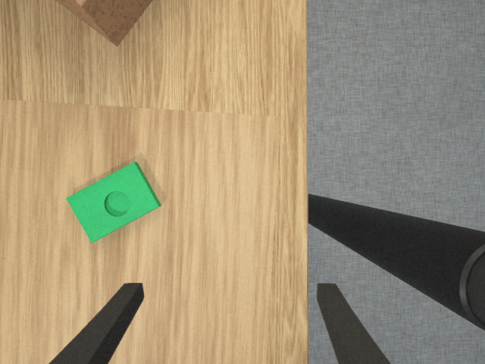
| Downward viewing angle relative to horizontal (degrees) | 88 |
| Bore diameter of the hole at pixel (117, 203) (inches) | 0.9 |
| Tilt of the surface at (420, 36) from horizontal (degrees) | 0 |
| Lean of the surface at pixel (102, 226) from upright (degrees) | 90 |
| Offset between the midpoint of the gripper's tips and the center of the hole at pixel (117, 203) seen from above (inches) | 4.1 |
